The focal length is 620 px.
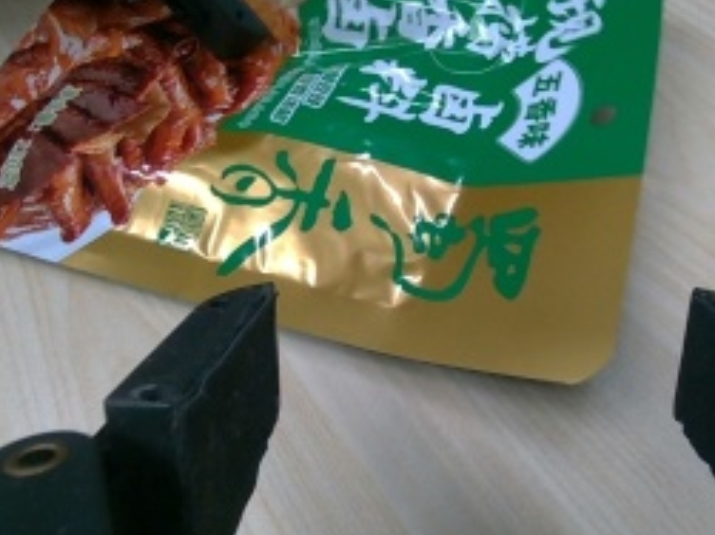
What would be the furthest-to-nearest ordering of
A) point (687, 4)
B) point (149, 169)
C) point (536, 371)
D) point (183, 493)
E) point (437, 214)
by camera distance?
point (687, 4)
point (149, 169)
point (437, 214)
point (536, 371)
point (183, 493)

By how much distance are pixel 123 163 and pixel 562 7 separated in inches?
5.88

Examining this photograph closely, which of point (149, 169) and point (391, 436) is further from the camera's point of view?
point (149, 169)

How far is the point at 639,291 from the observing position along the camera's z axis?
161 mm

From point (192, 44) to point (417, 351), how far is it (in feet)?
0.466

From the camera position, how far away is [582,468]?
0.138m

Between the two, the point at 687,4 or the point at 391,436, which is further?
the point at 687,4

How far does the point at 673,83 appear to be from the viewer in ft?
0.664

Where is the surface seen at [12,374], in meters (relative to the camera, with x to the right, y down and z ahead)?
(-0.093, 0.029, 0.177)

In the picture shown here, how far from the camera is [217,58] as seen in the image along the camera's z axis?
22.1cm

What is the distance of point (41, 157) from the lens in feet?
0.689

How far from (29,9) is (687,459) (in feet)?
0.996

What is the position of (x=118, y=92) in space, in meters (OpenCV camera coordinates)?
(-0.080, -0.059, 0.218)

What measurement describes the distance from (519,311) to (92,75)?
169mm

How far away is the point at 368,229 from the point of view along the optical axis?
176 mm

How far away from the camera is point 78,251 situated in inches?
7.63

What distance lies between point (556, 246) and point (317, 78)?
0.332ft

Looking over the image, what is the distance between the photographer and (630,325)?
15.6 centimetres

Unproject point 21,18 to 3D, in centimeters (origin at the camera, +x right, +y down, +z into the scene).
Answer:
(-14.1, -10.6, 27.8)

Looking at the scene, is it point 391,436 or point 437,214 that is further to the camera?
point 437,214

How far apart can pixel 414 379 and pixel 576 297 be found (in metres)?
0.046

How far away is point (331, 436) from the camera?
0.152 metres

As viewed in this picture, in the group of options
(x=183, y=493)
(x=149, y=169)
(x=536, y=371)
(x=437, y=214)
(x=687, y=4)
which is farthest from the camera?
(x=687, y=4)
